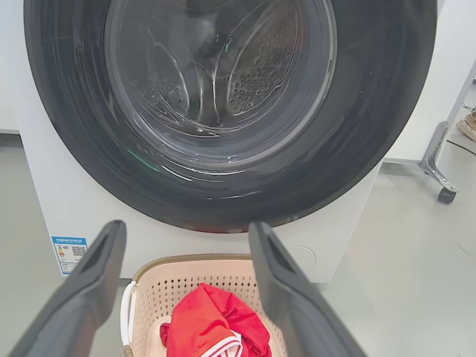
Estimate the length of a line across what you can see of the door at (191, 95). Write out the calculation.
Real span: about 45.5 cm
Edges: (40, 95), (419, 95)
Span in pixels = 419 - 40 = 379 px
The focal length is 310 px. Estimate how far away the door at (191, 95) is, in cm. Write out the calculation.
Distance from the camera = focal length * real span / span in pixels = 310 * 45.5 / 379 = 37.2 cm
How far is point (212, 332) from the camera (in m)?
0.45
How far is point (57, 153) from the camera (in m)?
0.48
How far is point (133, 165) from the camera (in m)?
0.46
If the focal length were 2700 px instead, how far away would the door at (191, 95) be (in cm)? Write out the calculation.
Distance from the camera = focal length * real span / span in pixels = 2700 * 45.5 / 379 = 324.1 cm
